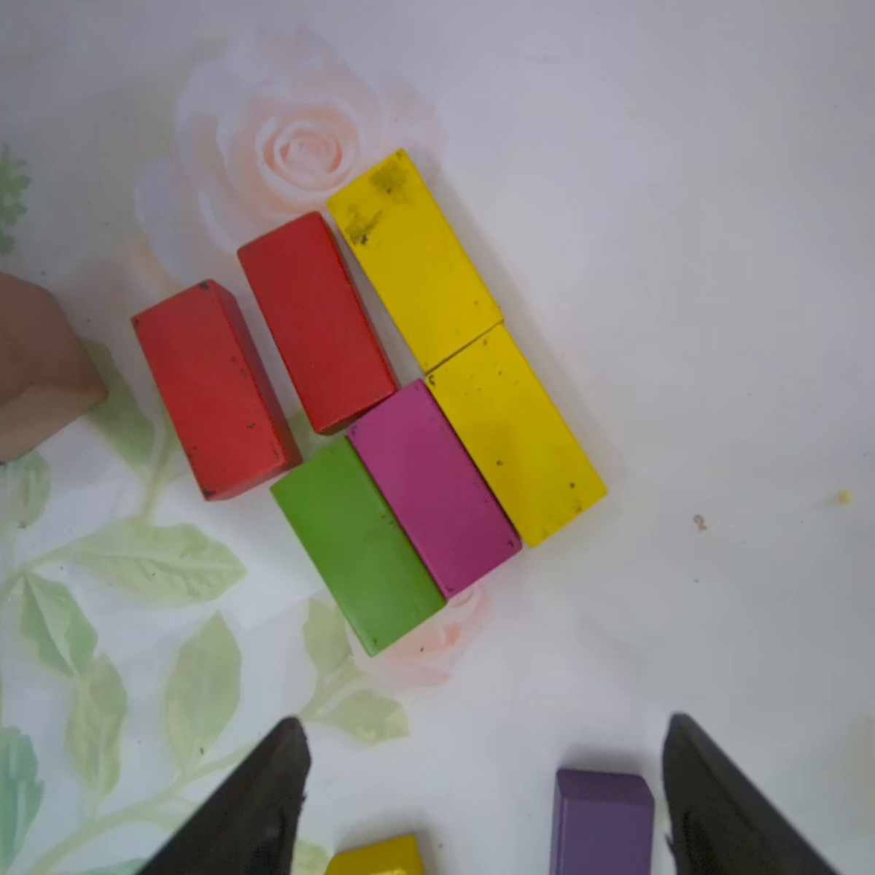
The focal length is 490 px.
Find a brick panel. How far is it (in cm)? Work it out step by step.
Position in the image: (386, 409)
Edges: (381, 403), (486, 574)
Apparent span = √((486 − 381)² + (574 − 403)²) = 201 px
Physical span ≈ 5.9 cm
Distance from the camera = focal length × physical span ÷ apparent span = 490 × 5.9 ÷ 201 = 14.4 cm
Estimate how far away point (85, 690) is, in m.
0.172
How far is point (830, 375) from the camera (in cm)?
16.5
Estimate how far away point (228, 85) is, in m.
0.171
